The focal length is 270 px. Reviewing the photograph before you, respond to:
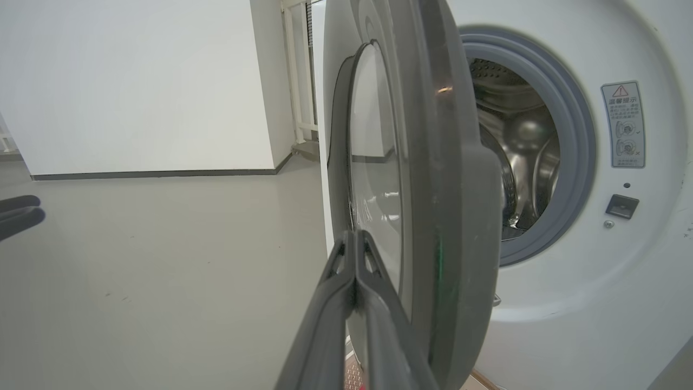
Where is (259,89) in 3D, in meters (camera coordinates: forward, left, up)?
(1.624, 0.504, 0.638)

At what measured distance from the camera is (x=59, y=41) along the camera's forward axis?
1.448m

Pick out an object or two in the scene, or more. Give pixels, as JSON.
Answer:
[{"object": "door glass", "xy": [373, 163]}]

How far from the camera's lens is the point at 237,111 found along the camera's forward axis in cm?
167.8

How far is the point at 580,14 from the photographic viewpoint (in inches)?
8.89

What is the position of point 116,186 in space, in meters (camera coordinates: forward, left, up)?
(1.694, 1.452, 0.055)

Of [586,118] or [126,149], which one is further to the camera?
[126,149]

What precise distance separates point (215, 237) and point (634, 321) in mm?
1161

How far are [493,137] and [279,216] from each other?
92.0 centimetres

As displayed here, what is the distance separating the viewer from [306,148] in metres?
2.000

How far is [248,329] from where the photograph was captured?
26.58 inches

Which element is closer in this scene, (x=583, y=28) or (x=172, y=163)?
(x=583, y=28)

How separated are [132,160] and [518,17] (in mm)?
2257

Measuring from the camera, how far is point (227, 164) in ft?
5.963

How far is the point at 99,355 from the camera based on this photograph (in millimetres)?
602

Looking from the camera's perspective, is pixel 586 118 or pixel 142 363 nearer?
pixel 586 118

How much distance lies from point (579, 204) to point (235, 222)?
3.874 ft

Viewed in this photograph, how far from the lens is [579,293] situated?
0.292m
